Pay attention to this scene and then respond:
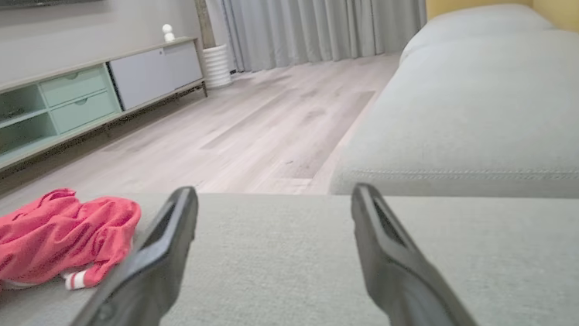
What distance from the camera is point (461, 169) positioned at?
1.785ft

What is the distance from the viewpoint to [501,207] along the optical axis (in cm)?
37.5

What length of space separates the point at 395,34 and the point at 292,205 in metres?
3.333

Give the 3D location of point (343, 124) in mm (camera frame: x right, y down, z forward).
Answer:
(258, -187, 1867)

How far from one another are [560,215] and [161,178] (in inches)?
59.76

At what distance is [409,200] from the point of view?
0.414m

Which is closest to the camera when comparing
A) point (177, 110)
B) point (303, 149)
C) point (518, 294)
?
point (518, 294)

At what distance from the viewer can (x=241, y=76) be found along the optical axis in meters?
3.763

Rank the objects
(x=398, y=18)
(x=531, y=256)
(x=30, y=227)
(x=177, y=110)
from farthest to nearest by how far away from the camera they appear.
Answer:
(x=398, y=18), (x=177, y=110), (x=30, y=227), (x=531, y=256)

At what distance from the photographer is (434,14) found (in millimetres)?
2534

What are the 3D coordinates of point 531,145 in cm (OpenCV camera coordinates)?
(32.9, -2.4, 53.5)

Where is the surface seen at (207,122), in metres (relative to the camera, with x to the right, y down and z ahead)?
(-0.518, -0.252, 2.375)

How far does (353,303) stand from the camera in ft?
0.899

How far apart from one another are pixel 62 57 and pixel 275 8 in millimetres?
2058

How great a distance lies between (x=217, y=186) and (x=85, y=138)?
5.097 feet

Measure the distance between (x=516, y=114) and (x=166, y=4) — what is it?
3.193m

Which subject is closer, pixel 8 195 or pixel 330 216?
pixel 330 216

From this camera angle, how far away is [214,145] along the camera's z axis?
1923mm

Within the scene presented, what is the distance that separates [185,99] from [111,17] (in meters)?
0.827

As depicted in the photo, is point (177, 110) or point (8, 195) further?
point (177, 110)

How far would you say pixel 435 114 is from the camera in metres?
0.674

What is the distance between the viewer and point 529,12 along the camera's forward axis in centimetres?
183.8

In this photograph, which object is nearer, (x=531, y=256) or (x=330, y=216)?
(x=531, y=256)
